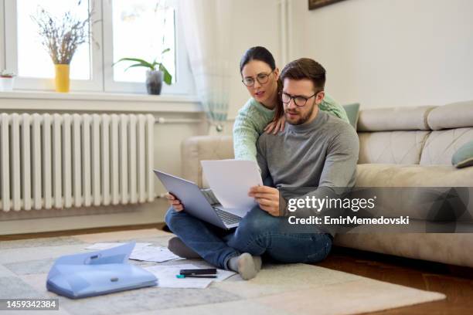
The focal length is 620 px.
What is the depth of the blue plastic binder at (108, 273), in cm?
190.4
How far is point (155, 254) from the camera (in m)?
2.525
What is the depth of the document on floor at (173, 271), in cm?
204.5
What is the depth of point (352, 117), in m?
3.248
